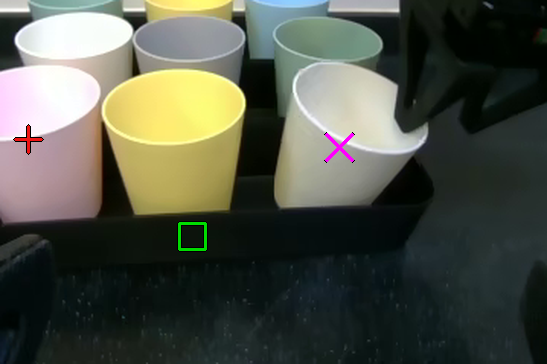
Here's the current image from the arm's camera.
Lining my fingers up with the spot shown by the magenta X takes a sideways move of 1.1 in right.
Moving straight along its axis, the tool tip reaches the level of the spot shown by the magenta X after 5.8 in.
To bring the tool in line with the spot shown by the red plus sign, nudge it left.
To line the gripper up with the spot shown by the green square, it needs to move 1.8 in left.
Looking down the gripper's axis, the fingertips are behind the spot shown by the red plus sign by 4.8 in.
